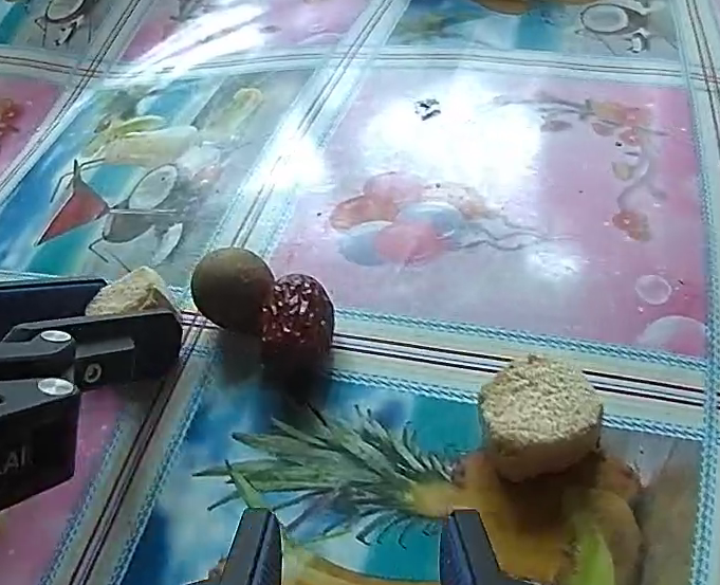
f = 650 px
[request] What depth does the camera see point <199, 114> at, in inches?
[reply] roughly 10.4 inches
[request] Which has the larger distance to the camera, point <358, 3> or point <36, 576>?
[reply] point <358, 3>
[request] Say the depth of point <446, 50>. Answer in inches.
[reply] roughly 10.3 inches
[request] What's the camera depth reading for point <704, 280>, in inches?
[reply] roughly 6.4 inches
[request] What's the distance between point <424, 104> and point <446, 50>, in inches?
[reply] roughly 1.7 inches
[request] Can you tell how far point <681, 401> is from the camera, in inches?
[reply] roughly 5.6 inches
